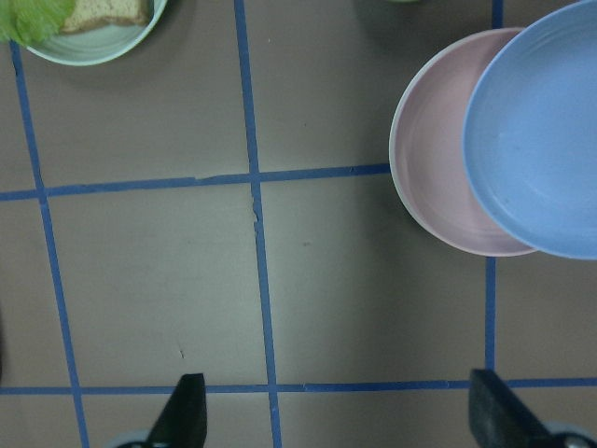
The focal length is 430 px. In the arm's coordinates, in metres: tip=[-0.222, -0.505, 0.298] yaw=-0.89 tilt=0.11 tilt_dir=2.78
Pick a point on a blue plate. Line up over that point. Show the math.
Blue plate: at (529, 134)
Going straight down, the gripper lands at: (339, 233)
Error right in the picture ≈ 0.183 m
Error up in the picture ≈ 0.100 m
Picture right, in the arm's axes = (cos(yaw), sin(yaw)) = (cos(-0.89), sin(-0.89)) = (0.629, -0.777)
Picture up, in the arm's axes = (-sin(yaw), cos(yaw)) = (0.777, 0.629)
Move = error right * picture right + error up * picture up = 0.183 * (0.629, -0.777) + 0.100 * (0.777, 0.629) = (0.193, -0.079) m
Goal = tip + move = (-0.222, -0.505) + (0.193, -0.079) = (-0.029, -0.584) m
Distance to move = sqrt(0.193^2 + (-0.079)^2) = 0.209 m
Lined up before the move (within 0.02 m)? 0.209 >= 0.02, so no
